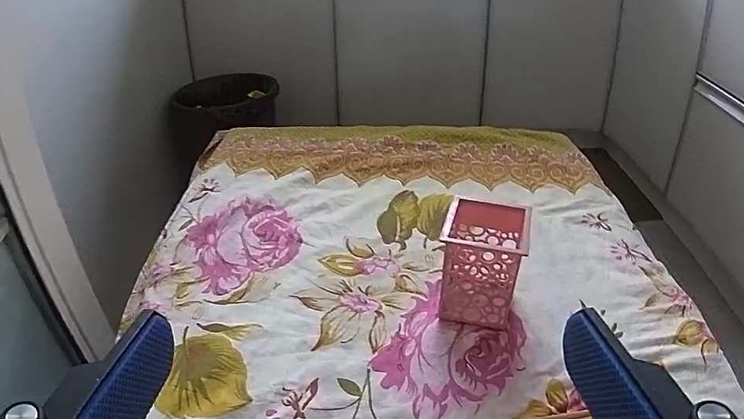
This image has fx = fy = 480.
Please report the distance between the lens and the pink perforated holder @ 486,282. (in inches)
16.6 inches.

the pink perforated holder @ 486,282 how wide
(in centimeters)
6.8 centimeters.

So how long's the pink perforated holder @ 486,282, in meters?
0.119 meters.

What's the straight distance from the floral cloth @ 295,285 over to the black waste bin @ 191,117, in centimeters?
63.9 centimeters.

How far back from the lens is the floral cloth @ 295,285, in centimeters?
50.3 centimeters.

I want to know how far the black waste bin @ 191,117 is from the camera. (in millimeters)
999 millimeters.

